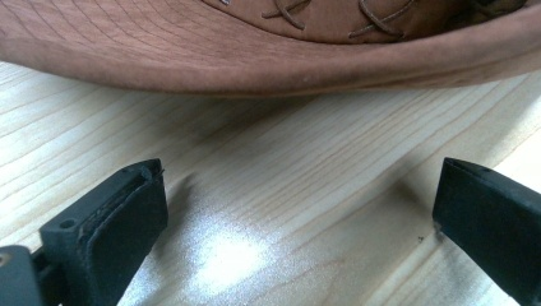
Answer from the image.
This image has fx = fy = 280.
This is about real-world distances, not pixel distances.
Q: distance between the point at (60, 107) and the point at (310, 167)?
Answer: 13.2 centimetres.
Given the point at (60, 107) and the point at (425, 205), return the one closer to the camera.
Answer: The point at (425, 205).
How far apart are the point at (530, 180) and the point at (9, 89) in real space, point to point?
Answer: 25.9 centimetres.
